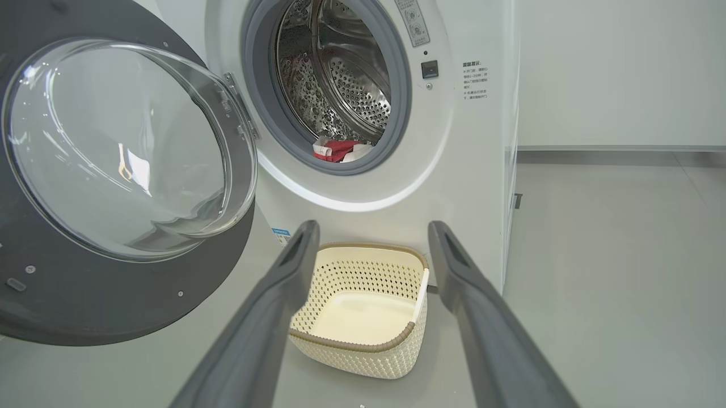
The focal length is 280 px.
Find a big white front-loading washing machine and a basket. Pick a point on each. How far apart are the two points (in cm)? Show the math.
Big white front-loading washing machine: pixel (424, 52), depth ≈ 31.9 cm
Basket: pixel (359, 322), depth ≈ 54.2 cm
Difference across the image ≈ 41.2 cm
Depth difference = 54.2 - 31.9 = 22.3 cm
Straight-line distance = sqrt(difference across the image^2 + depth difference^2) = sqrt(41.2^2 + 22.3^2) = 46.8 cm
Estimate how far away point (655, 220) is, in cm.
54.9
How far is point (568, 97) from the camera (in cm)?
70.4
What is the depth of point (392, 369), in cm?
39.4
